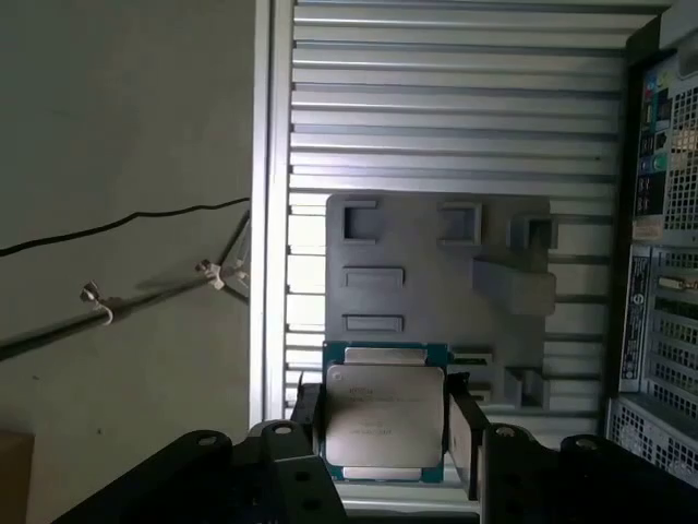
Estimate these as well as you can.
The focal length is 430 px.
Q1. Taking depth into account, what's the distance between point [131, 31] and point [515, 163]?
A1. 1.26 m.

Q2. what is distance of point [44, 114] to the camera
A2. 1.24 m.

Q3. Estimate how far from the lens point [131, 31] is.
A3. 1.22 m.

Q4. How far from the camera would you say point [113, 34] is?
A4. 1.22 m.

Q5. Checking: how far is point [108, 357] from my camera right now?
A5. 1.30 m.

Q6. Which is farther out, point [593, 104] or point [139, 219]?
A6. Point [139, 219].

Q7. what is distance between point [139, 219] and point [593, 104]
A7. 1.20 m.

